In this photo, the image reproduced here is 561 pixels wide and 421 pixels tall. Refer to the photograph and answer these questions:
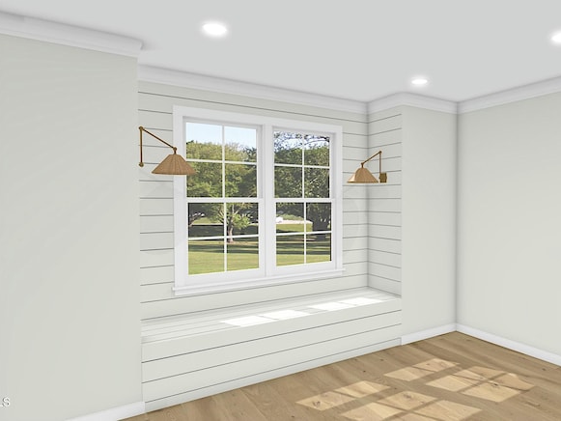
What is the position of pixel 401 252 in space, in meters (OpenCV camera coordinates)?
(1.29, 0.45, 4.01)

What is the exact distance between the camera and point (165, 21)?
238cm

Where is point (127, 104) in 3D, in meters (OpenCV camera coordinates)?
(-1.06, -0.73, 2.64)

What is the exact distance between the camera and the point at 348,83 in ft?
11.9

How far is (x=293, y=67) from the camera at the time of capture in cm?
317

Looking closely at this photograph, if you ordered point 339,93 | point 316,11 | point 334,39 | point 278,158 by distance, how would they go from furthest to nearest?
point 278,158 → point 339,93 → point 334,39 → point 316,11

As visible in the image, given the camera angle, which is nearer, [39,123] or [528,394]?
[39,123]

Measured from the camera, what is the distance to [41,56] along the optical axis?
239 cm

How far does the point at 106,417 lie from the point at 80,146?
1831 millimetres

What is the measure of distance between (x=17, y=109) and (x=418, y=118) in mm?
3616

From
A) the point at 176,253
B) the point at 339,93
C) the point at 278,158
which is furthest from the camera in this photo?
the point at 278,158

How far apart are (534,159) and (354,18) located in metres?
2.50

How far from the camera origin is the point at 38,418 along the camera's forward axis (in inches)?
93.9

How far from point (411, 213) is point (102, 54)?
10.6 ft

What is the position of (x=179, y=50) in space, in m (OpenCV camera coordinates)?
(-0.76, -1.20, 2.84)

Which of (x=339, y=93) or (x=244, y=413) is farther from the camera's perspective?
(x=339, y=93)

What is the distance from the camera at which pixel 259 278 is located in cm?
374

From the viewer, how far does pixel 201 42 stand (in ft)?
8.84

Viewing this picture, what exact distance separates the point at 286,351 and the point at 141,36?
2.74 metres

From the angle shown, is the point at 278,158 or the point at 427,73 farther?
the point at 278,158

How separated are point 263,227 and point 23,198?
2.03m

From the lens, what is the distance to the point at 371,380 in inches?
127

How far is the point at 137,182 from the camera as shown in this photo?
8.75 ft
